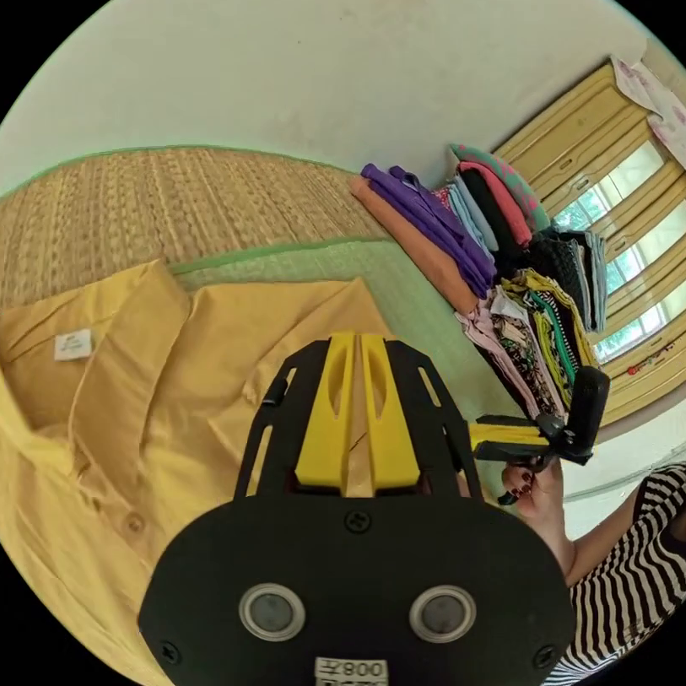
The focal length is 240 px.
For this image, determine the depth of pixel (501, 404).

~0.508 m

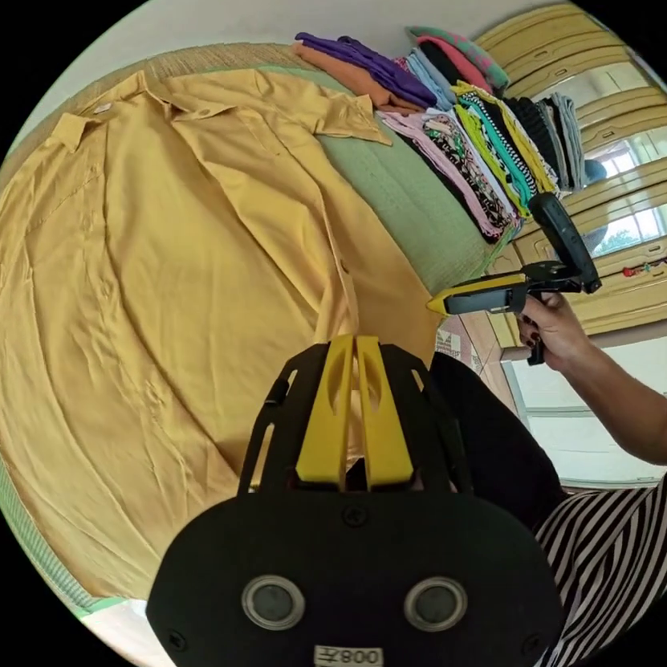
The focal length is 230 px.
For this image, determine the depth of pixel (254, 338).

~0.217 m

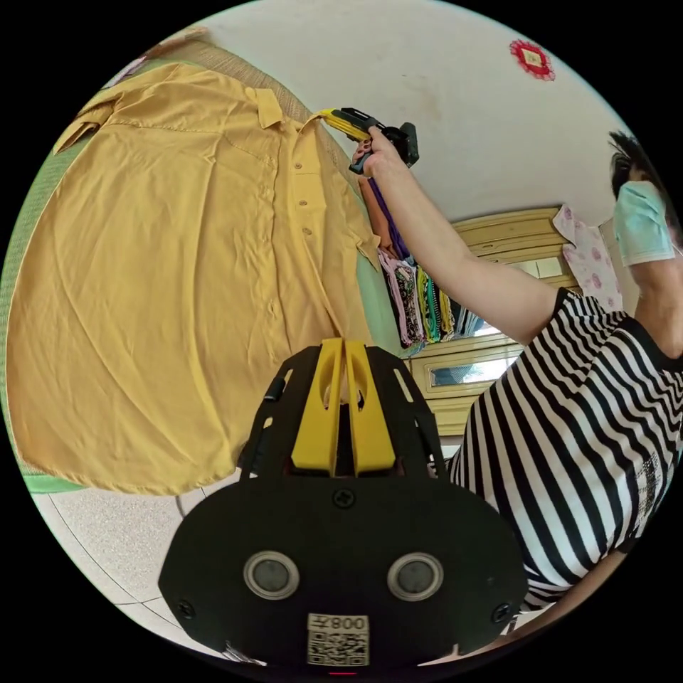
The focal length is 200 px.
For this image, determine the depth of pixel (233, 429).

~0.179 m

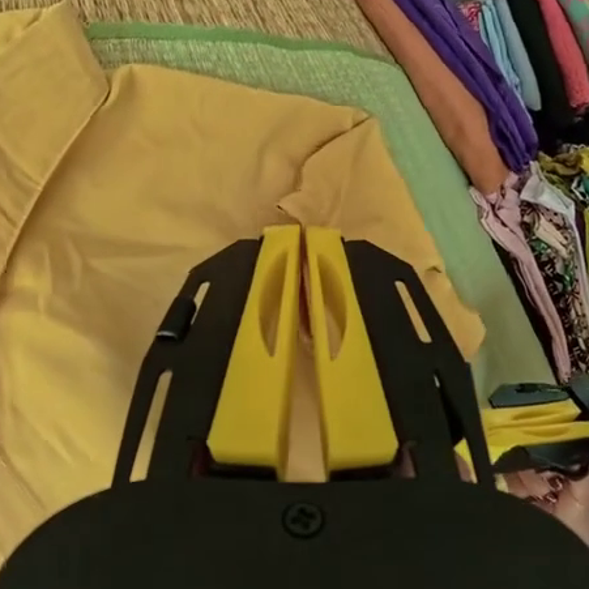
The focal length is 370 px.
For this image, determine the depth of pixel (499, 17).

~0.705 m

